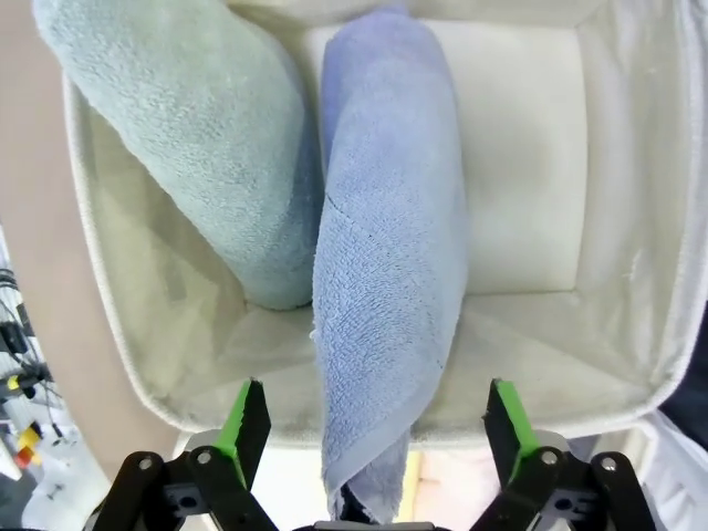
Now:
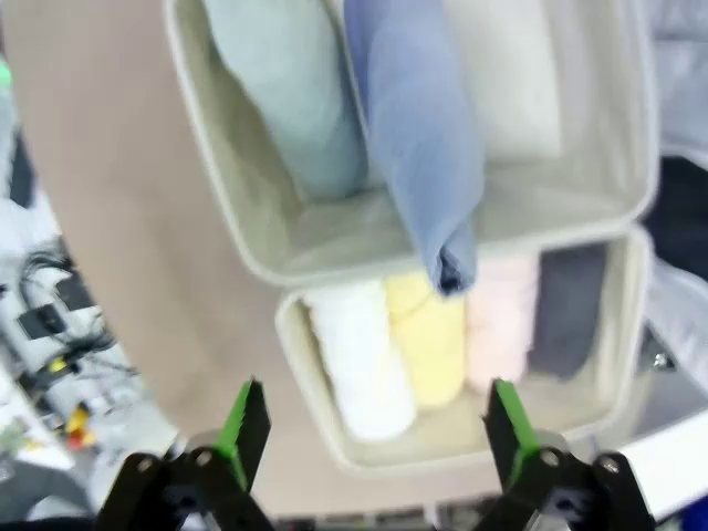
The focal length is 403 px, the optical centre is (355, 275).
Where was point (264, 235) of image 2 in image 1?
[174, 354]
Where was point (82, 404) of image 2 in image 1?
[34, 424]
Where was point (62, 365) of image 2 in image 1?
[16, 385]
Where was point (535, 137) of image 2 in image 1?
[545, 264]
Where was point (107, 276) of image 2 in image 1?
[50, 324]
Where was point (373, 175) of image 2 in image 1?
hidden
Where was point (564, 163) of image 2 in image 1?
[575, 299]
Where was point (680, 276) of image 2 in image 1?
[685, 435]
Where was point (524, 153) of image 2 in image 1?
[528, 281]
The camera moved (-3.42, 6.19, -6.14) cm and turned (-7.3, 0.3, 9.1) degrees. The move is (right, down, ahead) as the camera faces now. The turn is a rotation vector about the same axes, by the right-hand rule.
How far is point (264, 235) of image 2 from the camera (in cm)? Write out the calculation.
Same point in image 1: (174, 354)
Lens distortion: too large to triangulate
Estimated depth ~ 27.6 cm
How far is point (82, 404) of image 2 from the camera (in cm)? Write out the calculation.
Same point in image 1: (34, 424)
Lens distortion: too large to triangulate
Estimated depth ~ 75.6 cm
